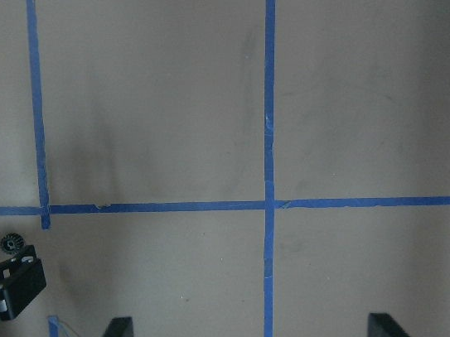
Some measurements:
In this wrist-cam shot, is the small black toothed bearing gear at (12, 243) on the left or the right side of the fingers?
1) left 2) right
1
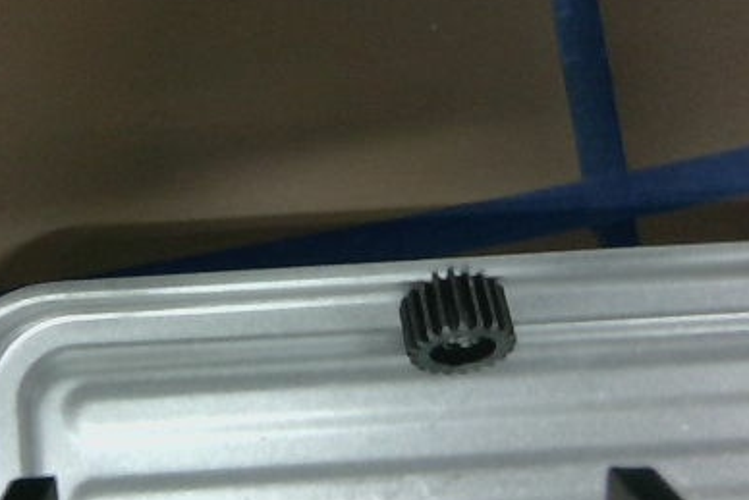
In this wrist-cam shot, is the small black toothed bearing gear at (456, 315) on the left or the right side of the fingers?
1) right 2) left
1
